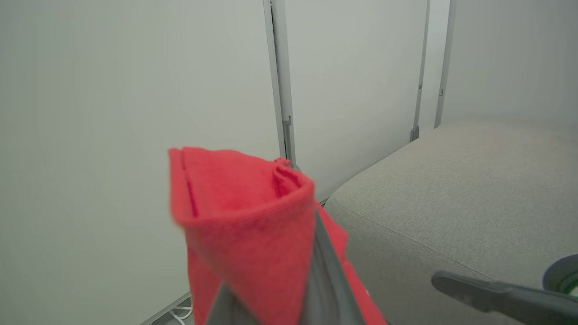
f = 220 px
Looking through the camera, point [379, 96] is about 1.15 m away.
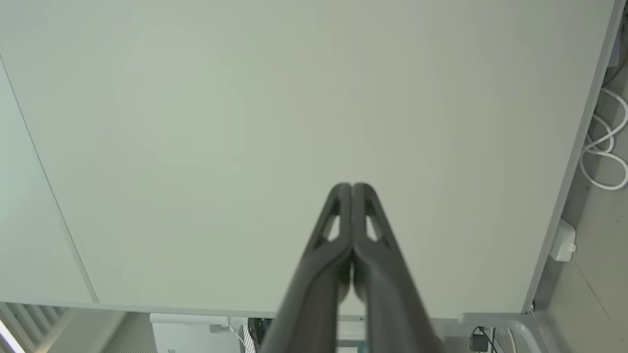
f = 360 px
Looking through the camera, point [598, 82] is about 0.63 m away.
